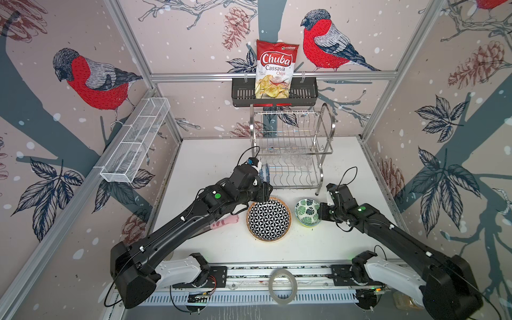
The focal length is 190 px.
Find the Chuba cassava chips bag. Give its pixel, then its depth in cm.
(275, 60), 84.2 cm
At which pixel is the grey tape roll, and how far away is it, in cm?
(274, 273), 72.0 cm
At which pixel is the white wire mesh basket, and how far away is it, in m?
(123, 163), 0.718 m
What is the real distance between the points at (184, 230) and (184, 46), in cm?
80.0
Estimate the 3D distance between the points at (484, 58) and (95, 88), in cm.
124.5
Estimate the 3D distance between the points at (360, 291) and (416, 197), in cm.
47.4
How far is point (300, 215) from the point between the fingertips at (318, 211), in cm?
8.3
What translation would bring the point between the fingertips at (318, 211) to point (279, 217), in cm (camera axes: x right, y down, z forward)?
-17.0, 3.3, 2.0
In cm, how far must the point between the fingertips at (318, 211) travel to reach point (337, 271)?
23.2
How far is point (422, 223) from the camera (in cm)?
82.7
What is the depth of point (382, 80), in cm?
98.5
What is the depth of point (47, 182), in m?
0.520
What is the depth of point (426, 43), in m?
0.812
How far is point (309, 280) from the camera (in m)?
0.738
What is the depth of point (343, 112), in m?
1.152
